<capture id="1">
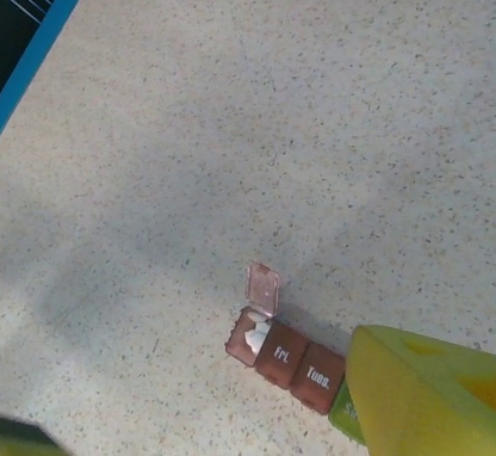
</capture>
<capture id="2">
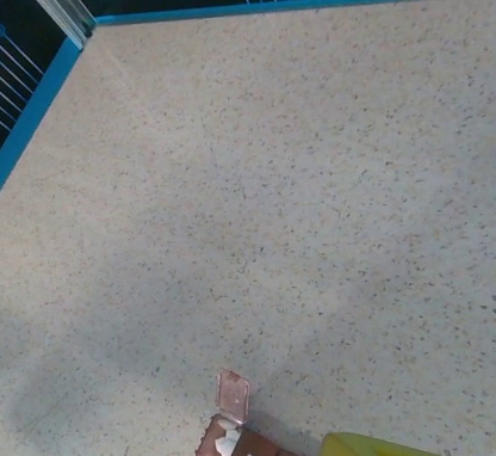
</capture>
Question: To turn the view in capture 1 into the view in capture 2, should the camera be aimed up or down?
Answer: up

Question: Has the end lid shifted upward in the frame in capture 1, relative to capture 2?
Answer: yes

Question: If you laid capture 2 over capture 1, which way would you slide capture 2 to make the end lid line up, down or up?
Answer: up

